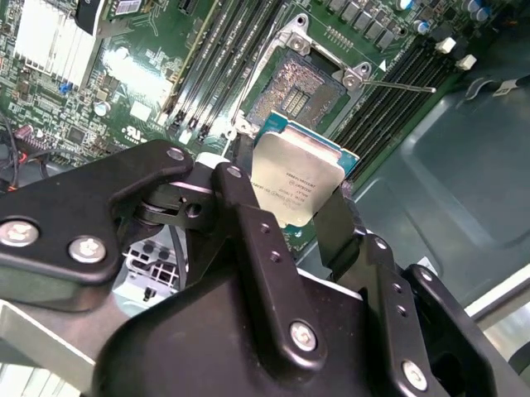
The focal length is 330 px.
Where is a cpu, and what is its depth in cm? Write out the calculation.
Pixel: (298, 178)
Edges: (252, 152), (330, 197)
Apparent size = sqrt((330 - 252)^2 + (197 - 152)^2) = 90 px
Physical size: about 4.2 cm
Distance = focal length * physical size / apparent size = 330 * 4.2 / 90 = 15.4 cm
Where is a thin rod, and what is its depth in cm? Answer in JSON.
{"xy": [397, 85], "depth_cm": 23.1}
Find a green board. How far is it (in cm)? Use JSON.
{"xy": [149, 91], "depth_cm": 23.9}
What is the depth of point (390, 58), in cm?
22.9
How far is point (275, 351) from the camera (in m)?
0.057
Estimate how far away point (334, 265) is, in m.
0.130
